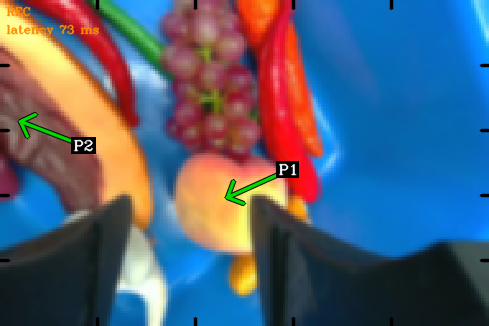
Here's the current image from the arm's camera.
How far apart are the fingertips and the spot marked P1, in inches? 1.5 inches.
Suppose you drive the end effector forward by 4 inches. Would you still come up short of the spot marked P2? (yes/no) No.
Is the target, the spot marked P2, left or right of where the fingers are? Left.
